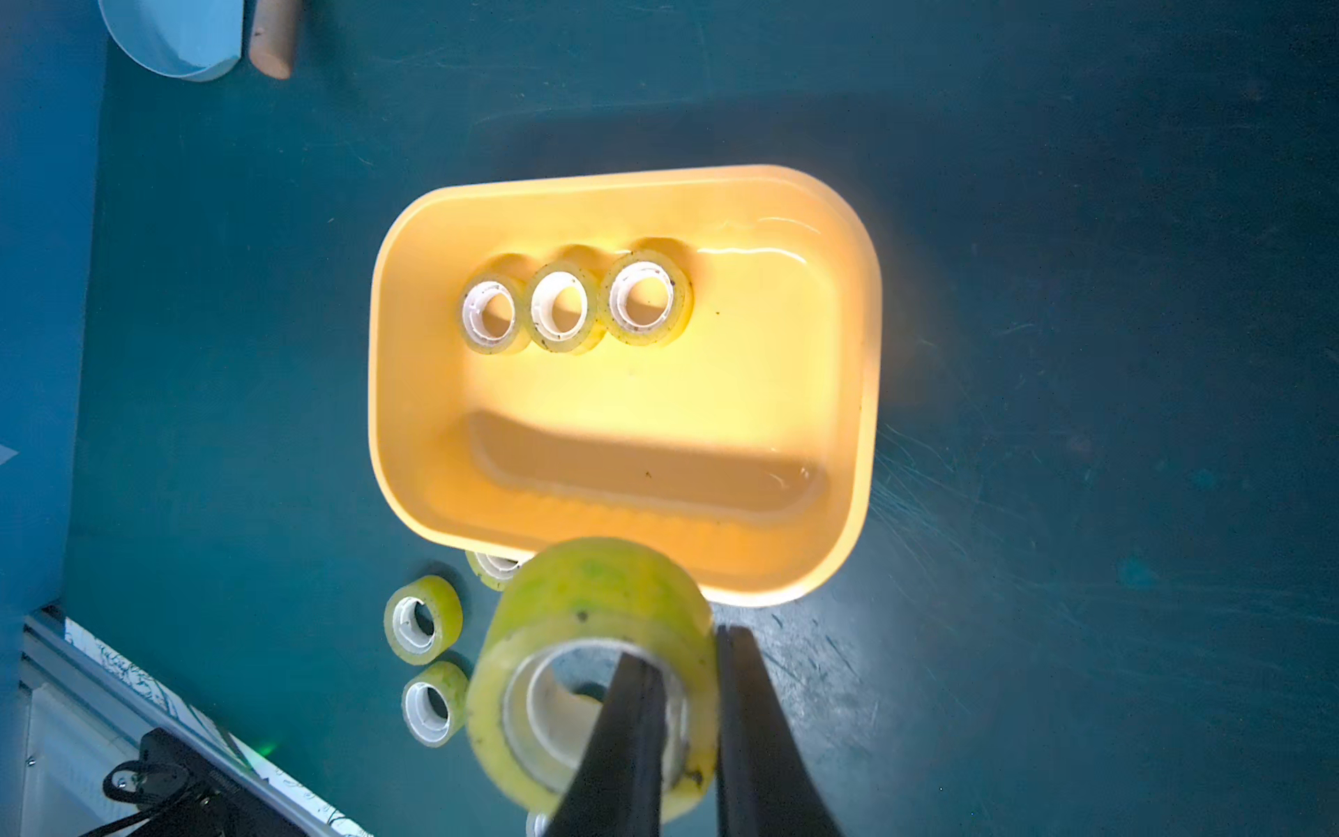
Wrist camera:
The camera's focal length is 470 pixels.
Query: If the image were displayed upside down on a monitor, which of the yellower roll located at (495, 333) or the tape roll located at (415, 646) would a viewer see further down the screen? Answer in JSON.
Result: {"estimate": "the yellower roll"}
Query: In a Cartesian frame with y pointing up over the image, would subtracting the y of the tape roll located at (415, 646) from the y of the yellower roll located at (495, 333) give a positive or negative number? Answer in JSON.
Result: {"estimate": "positive"}
